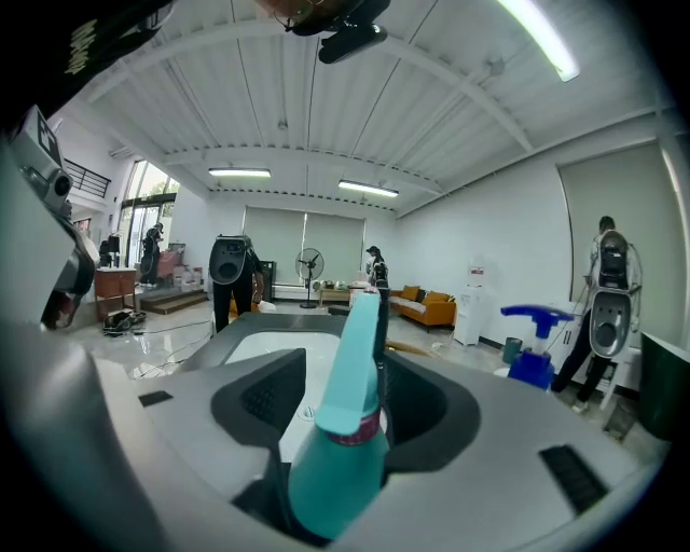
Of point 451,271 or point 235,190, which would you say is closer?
point 451,271

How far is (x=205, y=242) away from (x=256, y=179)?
7.331 feet

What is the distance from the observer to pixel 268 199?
3895 mm

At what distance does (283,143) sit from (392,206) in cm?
322.2

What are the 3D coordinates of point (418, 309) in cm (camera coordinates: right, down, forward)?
(128.8, 67.2, 271.9)

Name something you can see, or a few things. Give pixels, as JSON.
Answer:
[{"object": "spray bottle", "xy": [345, 430]}]

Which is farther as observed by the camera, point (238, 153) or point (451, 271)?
point (451, 271)

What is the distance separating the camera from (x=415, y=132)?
5.402ft

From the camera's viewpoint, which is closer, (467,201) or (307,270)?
(467,201)

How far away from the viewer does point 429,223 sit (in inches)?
130.70

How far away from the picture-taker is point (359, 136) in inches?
73.76

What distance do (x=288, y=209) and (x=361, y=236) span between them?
2137 millimetres

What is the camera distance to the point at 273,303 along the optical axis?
3.731 m

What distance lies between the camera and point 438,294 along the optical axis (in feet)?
9.513

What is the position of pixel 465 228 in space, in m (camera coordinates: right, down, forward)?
(2.083, -0.776, 2.439)

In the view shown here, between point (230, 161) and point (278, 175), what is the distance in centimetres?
102.9

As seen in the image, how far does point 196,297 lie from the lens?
2826 mm

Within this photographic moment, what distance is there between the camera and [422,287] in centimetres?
351.0
